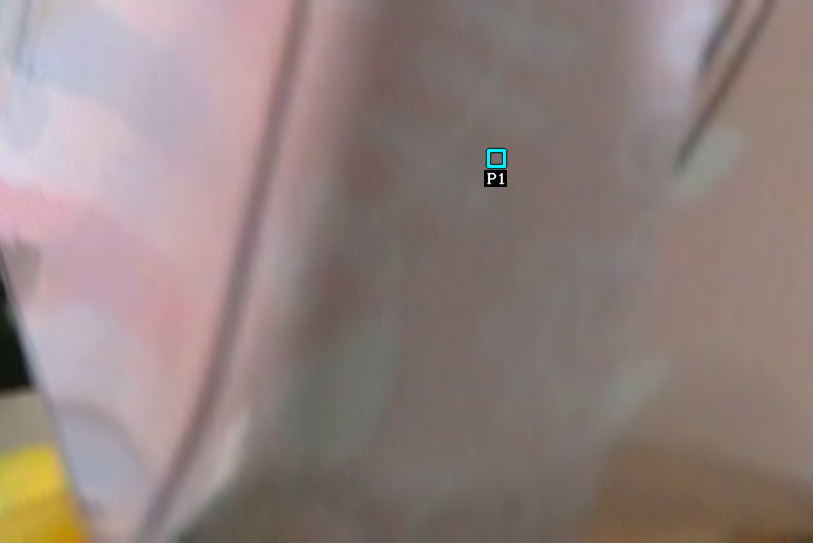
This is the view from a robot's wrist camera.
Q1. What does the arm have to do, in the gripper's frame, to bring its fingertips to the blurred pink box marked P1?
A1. right by 0.9 cm; up by 4.5 cm; back by 0.9 cm

